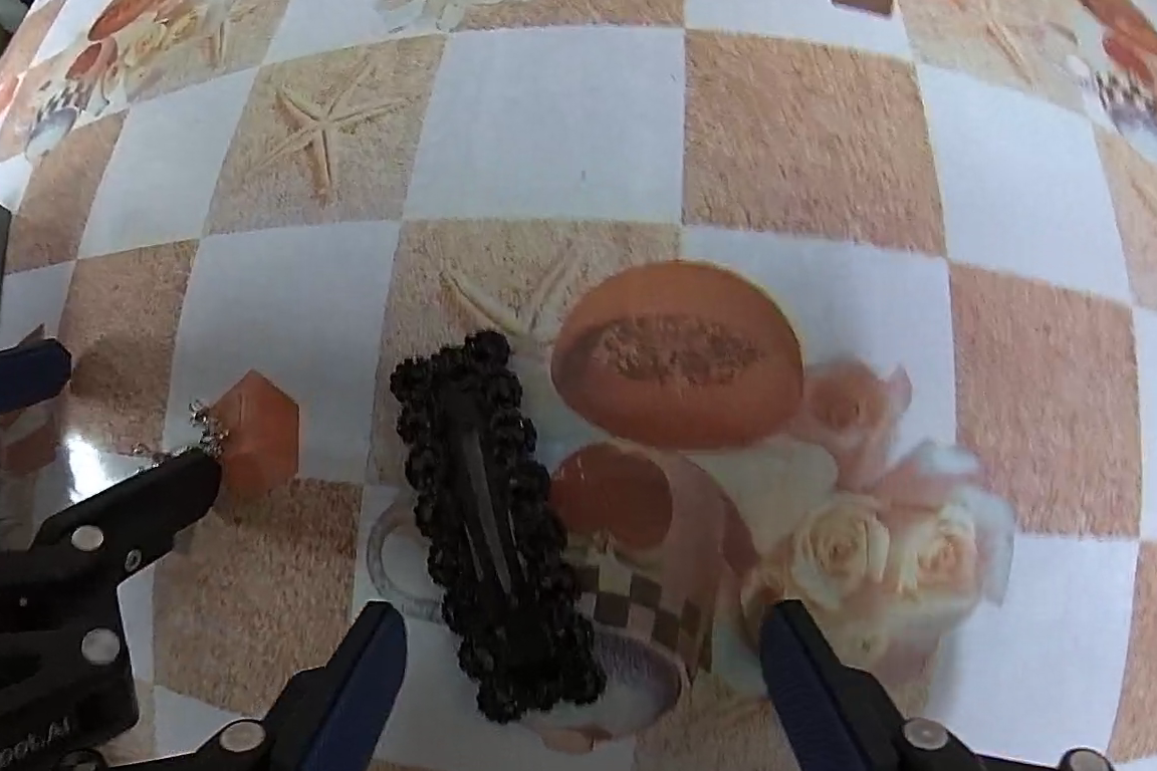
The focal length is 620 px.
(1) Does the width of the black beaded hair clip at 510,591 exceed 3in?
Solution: no
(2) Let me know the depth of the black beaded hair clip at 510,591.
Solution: 4.8in
